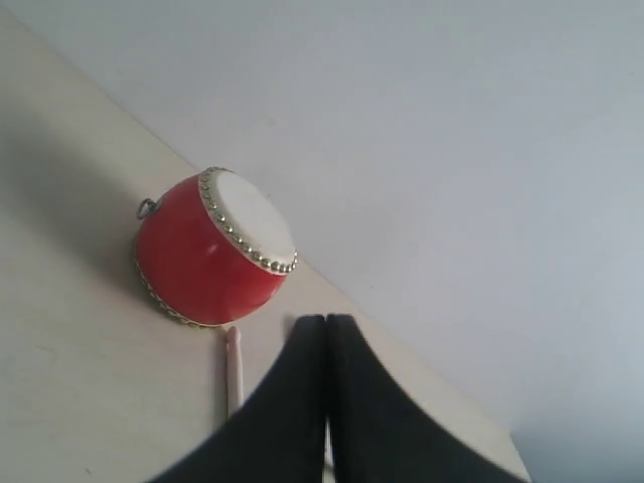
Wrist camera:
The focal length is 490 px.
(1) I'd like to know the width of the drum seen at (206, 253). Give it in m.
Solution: 0.145 meters
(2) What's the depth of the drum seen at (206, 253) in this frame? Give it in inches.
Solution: 15.8 inches
